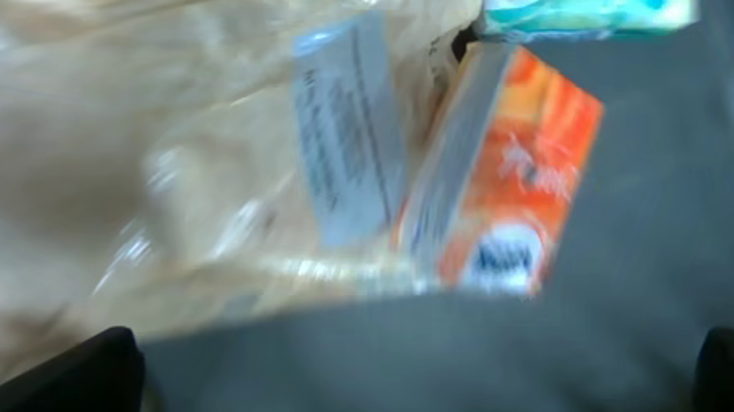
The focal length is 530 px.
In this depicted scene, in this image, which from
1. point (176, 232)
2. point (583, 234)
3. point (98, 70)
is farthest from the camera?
point (583, 234)

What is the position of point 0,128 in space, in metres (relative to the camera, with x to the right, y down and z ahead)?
(-0.112, -0.024, 0.166)

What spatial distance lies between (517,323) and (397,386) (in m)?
0.057

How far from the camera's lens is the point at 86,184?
0.179 meters

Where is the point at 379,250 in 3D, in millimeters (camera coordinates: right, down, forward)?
(4, 15, 182)

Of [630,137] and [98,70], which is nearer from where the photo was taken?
[98,70]

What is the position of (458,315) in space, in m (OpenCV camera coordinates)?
(0.038, 0.045, 0.219)

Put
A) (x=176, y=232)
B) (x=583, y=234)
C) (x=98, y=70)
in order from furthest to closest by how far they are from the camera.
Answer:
(x=583, y=234) > (x=176, y=232) > (x=98, y=70)

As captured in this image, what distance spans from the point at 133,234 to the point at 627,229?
0.188 metres

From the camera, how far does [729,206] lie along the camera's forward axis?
0.208 meters

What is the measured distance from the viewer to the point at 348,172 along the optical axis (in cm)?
17.6

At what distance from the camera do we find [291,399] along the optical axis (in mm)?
227

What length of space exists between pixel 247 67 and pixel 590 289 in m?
0.160

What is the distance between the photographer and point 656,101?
0.658ft

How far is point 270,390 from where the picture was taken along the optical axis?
0.742 feet

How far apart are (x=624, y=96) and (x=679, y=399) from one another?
0.481 feet

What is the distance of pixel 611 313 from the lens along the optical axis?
21.7cm

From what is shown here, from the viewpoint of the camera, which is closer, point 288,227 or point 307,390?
point 288,227

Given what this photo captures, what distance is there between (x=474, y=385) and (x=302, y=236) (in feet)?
0.337

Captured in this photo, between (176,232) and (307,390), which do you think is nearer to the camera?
(176,232)

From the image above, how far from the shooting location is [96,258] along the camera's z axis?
0.187 m

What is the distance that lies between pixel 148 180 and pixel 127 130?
0.058 ft

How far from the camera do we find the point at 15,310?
0.197 metres
